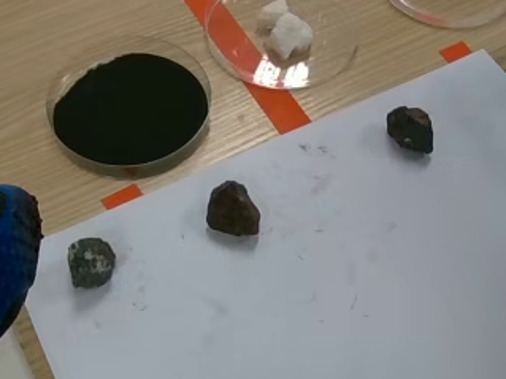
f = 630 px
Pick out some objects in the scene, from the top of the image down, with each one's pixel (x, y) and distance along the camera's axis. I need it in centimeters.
- white chalk piece: [291, 35], 36.1 cm
- black powder: [127, 108], 34.4 cm
- dark rock: [411, 129], 32.7 cm
- dark rock: [230, 210], 30.0 cm
- dark rock: [91, 260], 28.0 cm

